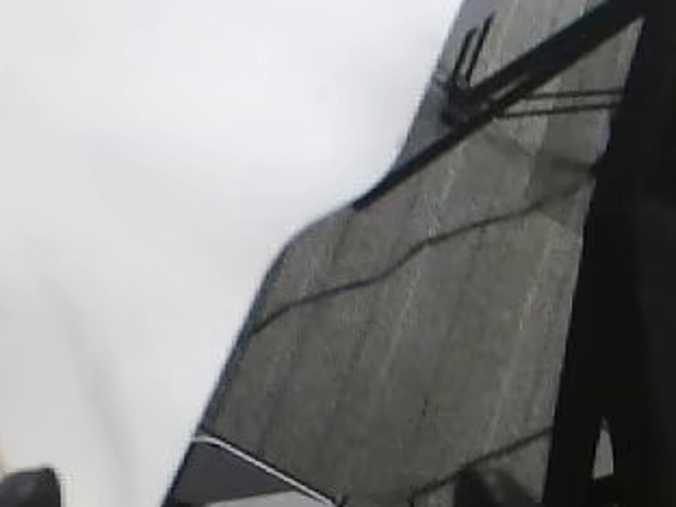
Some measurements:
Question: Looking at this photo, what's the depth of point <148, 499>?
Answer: 10.9 in

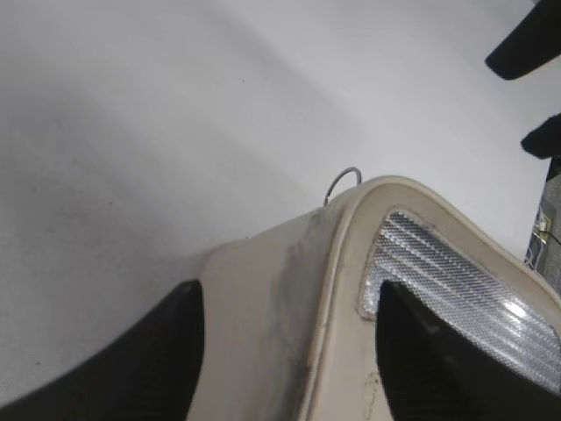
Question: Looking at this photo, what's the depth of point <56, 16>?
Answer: 10.5 in

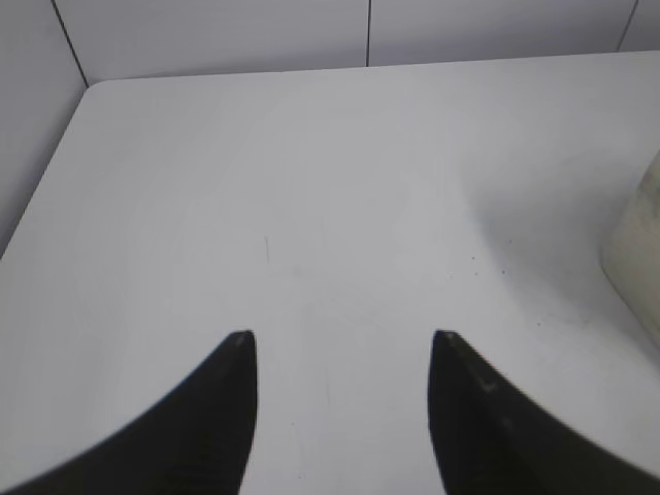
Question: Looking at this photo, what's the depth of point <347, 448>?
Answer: 13.6 in

